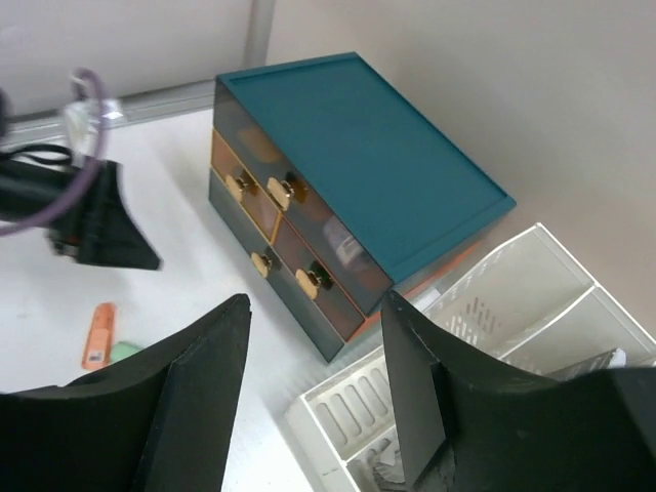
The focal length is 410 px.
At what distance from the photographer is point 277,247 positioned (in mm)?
534

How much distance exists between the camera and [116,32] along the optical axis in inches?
27.56

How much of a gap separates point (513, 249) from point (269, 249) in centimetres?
30.6

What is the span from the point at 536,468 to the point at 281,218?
0.462m

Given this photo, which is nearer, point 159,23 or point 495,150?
point 495,150

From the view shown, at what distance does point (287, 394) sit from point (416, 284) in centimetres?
22.0

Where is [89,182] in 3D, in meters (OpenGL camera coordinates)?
(-0.220, 0.060, -0.368)

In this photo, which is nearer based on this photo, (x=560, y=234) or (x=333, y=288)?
(x=333, y=288)

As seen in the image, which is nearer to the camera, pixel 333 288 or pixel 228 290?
pixel 333 288

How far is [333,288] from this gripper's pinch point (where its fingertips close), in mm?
318

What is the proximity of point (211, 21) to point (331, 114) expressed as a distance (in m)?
0.476

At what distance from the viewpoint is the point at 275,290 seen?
1.945 feet

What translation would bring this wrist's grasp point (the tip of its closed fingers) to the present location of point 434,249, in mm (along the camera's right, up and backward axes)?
(111, 19, -262)

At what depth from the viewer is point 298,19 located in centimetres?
75.3

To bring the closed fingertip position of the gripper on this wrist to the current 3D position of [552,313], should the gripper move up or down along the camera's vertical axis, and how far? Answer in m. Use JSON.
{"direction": "down", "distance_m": 0.047}

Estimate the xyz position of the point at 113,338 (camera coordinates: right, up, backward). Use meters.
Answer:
(-0.268, -0.111, -0.497)

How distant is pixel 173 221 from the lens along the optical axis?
61.9cm

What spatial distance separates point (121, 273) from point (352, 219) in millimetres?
343

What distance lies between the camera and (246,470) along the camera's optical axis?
18.02 inches

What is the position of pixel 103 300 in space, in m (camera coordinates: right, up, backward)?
(-0.294, -0.067, -0.521)

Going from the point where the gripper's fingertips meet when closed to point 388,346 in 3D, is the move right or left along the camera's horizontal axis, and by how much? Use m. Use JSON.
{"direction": "right", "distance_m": 0.024}

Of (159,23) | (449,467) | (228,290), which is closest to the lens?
(449,467)

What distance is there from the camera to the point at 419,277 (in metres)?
0.432

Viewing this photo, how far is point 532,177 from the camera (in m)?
0.515

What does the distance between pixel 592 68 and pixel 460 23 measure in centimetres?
17.5

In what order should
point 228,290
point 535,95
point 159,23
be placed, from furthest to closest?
1. point 159,23
2. point 228,290
3. point 535,95

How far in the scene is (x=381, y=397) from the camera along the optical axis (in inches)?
21.56
